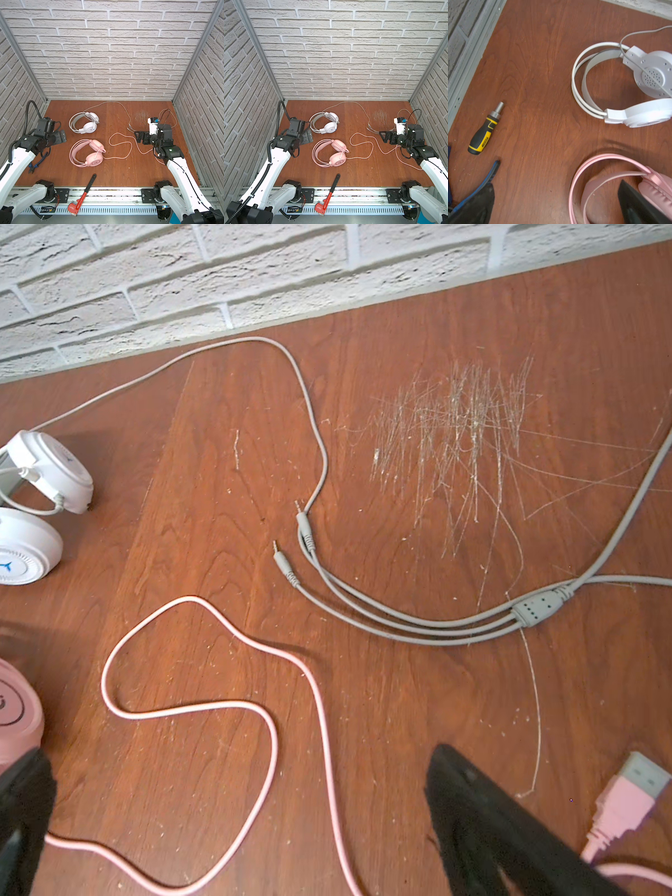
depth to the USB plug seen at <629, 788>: 24cm.
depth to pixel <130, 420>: 44cm.
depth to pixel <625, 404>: 34cm.
